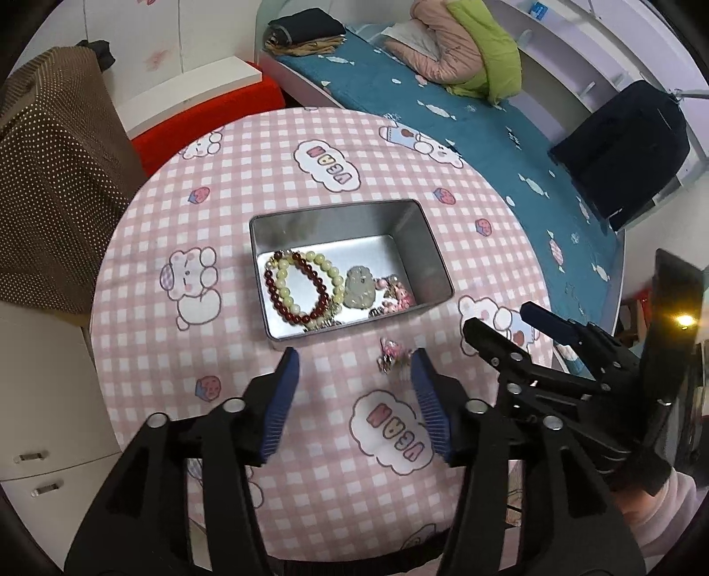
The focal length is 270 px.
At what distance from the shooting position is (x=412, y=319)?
0.261 m

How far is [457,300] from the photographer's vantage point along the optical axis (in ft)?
0.921

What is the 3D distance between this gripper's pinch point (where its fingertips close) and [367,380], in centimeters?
11.3

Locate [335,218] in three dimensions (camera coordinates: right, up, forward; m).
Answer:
(-0.016, 0.056, 0.224)

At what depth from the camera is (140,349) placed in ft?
0.618

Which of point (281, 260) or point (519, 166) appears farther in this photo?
point (519, 166)

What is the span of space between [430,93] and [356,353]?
1205 millimetres

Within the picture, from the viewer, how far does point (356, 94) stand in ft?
2.655

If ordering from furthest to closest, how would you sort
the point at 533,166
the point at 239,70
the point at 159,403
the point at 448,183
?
1. the point at 533,166
2. the point at 239,70
3. the point at 448,183
4. the point at 159,403

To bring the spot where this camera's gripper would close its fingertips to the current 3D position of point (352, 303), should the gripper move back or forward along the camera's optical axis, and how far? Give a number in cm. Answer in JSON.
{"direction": "forward", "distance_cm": 11.7}

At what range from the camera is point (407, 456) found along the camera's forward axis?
0.214 metres

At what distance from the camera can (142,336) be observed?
0.633 ft

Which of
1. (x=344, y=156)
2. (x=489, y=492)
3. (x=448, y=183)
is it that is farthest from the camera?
(x=448, y=183)

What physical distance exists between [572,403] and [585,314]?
953 mm

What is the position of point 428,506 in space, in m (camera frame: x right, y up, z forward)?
(0.073, -0.220, 0.198)

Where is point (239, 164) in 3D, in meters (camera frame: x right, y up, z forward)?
(-0.135, 0.142, 0.277)

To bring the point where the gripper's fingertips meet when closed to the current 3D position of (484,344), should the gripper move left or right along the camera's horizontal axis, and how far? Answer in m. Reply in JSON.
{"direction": "right", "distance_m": 0.078}

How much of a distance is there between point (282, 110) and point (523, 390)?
412 mm

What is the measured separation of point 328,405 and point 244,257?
156 millimetres

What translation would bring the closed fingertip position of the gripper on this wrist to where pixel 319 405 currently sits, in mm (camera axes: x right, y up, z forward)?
(-30, -68, 84)

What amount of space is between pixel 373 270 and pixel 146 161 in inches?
40.84

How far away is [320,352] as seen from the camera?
0.231 metres

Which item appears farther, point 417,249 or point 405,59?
point 405,59

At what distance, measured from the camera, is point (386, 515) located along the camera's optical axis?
0.615ft

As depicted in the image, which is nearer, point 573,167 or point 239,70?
point 239,70

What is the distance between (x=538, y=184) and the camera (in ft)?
2.959

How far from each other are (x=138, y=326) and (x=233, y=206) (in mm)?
157
